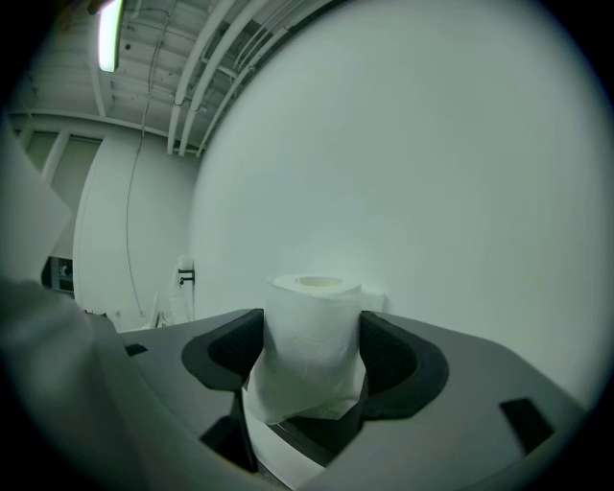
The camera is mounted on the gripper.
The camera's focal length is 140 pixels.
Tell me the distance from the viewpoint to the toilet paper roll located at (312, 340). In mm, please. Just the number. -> 71
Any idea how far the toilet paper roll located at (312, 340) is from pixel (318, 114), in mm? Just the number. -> 323
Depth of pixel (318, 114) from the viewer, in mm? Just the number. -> 215
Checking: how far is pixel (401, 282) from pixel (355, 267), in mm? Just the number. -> 51
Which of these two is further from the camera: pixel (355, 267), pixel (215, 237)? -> pixel (215, 237)
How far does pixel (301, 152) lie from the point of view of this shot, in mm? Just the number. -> 233
